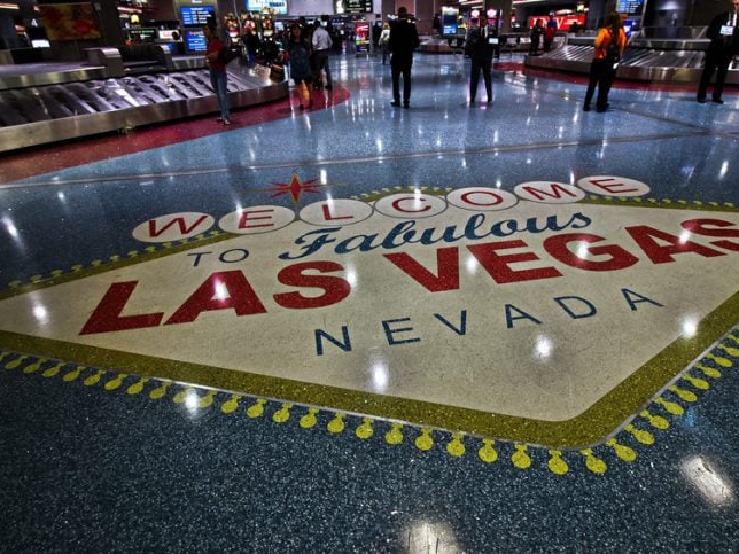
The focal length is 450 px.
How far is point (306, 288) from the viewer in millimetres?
2894

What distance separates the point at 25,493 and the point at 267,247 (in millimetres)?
2125

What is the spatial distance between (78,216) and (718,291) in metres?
5.15

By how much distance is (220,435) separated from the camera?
1859 mm

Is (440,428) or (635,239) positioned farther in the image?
(635,239)

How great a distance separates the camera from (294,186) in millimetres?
4878

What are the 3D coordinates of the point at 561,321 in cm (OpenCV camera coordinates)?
(107, 25, 243)

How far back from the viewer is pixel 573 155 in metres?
5.71

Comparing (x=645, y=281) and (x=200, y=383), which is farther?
(x=645, y=281)

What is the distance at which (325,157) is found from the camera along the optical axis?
6.00 m

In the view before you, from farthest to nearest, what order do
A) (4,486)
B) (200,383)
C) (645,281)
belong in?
1. (645,281)
2. (200,383)
3. (4,486)

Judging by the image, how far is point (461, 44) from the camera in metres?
27.3

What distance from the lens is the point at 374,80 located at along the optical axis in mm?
15061

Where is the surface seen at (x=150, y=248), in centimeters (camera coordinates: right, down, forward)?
(-169, -22, 355)

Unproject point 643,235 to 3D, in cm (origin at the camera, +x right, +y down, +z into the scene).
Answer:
(213, -32, 339)

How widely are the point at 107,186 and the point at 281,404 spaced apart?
4.38 m

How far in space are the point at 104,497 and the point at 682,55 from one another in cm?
1718

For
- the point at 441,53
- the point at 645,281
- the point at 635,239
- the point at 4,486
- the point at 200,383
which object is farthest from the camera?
the point at 441,53

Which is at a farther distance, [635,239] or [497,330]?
[635,239]

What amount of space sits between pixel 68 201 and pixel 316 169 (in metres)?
2.60

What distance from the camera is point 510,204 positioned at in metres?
4.10

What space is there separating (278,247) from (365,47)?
111 ft

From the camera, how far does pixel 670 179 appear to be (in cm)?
467
